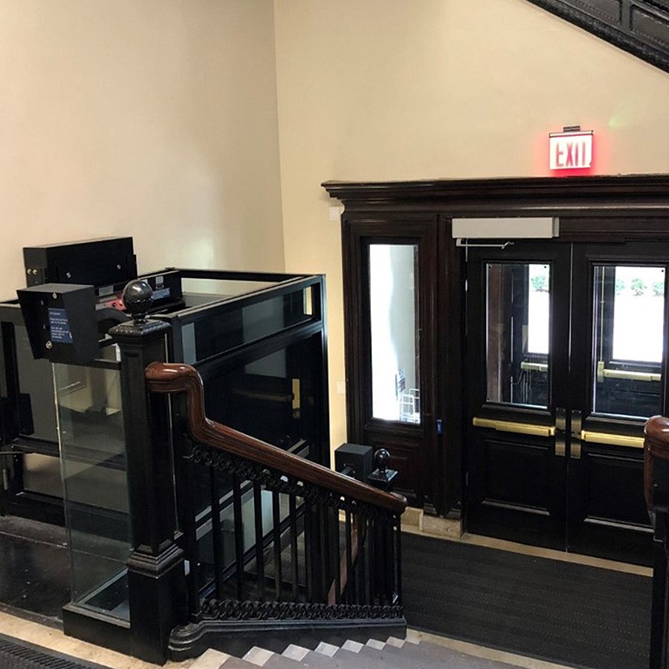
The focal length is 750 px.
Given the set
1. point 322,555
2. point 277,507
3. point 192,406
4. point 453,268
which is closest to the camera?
point 192,406

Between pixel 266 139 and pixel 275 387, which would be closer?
pixel 275 387

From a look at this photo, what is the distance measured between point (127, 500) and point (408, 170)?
3.68m

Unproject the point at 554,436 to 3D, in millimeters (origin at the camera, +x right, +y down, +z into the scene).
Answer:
(1579, 731, 5409)

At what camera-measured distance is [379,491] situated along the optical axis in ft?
11.8

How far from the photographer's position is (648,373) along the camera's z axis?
5064 millimetres

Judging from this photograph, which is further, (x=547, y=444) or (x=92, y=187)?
(x=547, y=444)

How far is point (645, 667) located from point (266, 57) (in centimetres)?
469

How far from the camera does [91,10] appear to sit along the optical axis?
3955 millimetres

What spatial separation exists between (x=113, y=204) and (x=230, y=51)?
1601 millimetres

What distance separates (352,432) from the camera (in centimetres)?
598

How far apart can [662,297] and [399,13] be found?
8.69 feet

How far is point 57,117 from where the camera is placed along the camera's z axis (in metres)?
3.81

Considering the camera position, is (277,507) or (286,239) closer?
(277,507)

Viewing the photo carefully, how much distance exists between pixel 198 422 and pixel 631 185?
3.55 m

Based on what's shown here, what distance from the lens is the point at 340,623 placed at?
10.5 ft

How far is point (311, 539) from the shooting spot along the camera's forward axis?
330 centimetres

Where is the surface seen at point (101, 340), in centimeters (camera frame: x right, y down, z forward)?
(-78, 2, 253)

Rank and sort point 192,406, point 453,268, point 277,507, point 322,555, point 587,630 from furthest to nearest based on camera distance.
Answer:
1. point 453,268
2. point 587,630
3. point 322,555
4. point 277,507
5. point 192,406

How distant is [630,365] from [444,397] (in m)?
1.32

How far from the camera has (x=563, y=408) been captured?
17.5 ft

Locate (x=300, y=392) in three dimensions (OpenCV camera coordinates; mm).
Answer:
(-175, 299, 3857)

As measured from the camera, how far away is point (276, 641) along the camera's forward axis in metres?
2.69
